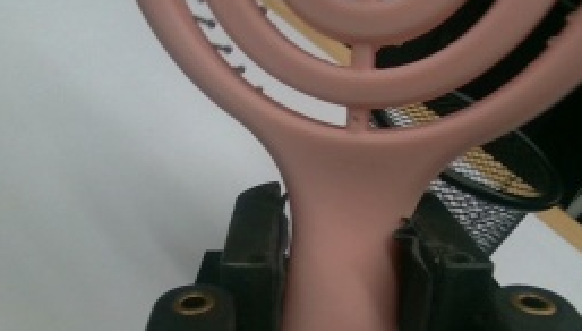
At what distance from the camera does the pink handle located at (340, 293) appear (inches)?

Approx. 3.2 in.

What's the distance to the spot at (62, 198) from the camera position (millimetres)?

Approx. 228 mm.

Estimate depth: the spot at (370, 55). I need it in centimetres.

Approx. 7.5 cm.

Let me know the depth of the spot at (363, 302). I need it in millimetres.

Approx. 81 mm.

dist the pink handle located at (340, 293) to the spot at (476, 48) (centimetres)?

Approx. 4.3 cm.

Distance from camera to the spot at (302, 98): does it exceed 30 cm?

Yes.

